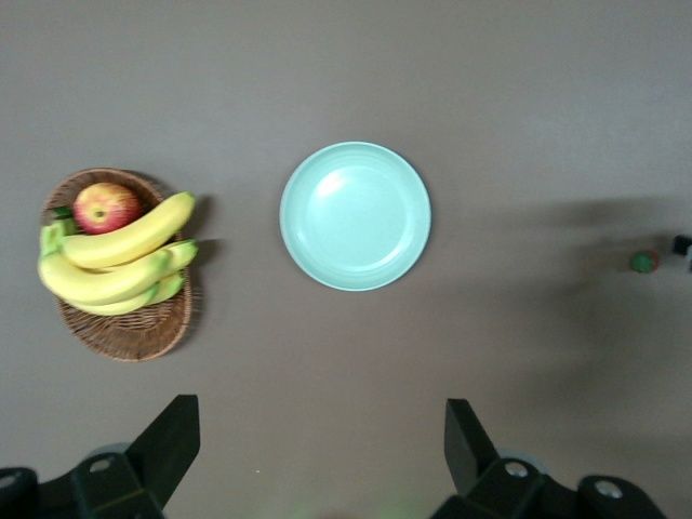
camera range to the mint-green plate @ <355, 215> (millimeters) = 576
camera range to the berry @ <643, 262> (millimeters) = 564
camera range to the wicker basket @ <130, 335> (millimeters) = 629
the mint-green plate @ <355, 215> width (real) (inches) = 7.9
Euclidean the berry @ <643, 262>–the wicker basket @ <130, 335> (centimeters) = 74.2
